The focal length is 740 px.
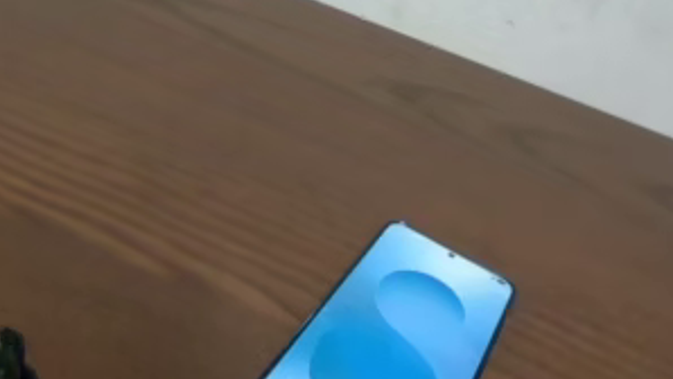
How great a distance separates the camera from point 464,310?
0.35 m

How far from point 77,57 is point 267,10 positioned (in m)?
0.17

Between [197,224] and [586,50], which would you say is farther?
[586,50]

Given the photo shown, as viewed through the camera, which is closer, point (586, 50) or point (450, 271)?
point (450, 271)

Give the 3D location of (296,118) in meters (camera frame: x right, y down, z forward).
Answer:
(-0.024, -0.045, 0.459)

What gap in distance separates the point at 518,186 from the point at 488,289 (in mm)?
121

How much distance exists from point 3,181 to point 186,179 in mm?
85

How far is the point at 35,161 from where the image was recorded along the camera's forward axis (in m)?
0.36

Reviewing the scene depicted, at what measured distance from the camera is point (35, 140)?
0.37 metres

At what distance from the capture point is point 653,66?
0.57 metres

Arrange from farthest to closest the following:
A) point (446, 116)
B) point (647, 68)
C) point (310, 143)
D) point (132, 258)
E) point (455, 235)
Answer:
point (647, 68) → point (446, 116) → point (310, 143) → point (455, 235) → point (132, 258)

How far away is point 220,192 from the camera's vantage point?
1.255 feet

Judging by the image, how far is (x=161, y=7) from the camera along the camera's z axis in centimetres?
52.5

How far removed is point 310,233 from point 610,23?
333 millimetres

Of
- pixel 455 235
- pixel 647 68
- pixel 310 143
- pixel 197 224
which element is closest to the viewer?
pixel 197 224

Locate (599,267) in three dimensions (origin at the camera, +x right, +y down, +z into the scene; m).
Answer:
(0.154, 0.045, 0.426)

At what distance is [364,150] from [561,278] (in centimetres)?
13.8

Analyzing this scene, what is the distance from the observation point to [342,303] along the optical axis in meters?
0.34

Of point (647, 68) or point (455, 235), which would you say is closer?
point (455, 235)

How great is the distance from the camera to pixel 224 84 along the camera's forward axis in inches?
18.34

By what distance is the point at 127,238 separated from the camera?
1.111 ft

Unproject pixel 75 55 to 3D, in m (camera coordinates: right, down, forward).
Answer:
(-0.157, -0.081, 0.443)

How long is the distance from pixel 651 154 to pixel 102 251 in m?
0.42
